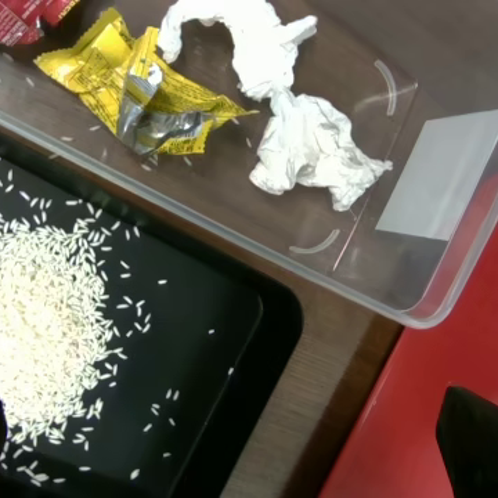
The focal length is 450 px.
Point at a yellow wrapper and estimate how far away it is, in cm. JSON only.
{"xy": [103, 69], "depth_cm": 24.7}
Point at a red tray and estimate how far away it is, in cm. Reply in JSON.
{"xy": [471, 353], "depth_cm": 35.4}
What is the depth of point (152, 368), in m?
0.280
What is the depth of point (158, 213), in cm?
26.7
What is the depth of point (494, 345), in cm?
36.0
